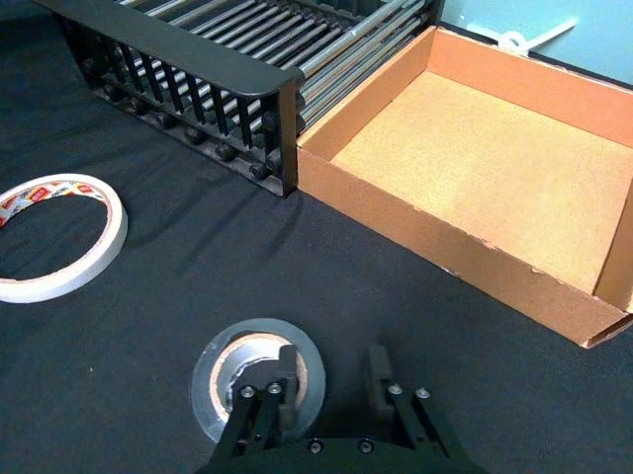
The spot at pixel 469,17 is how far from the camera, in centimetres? 41.5
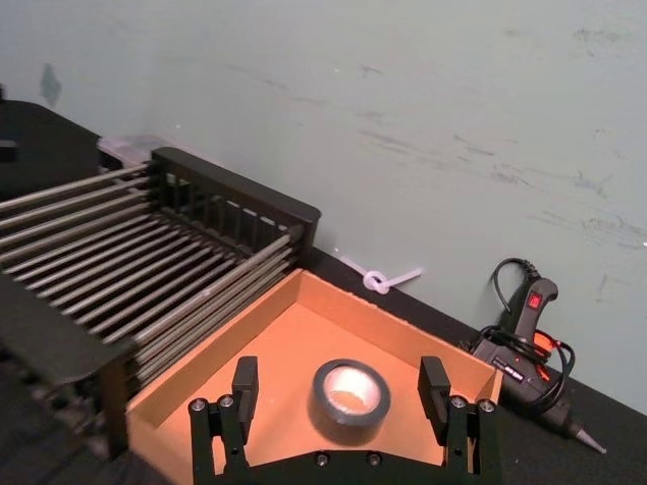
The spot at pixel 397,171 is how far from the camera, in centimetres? 41.6
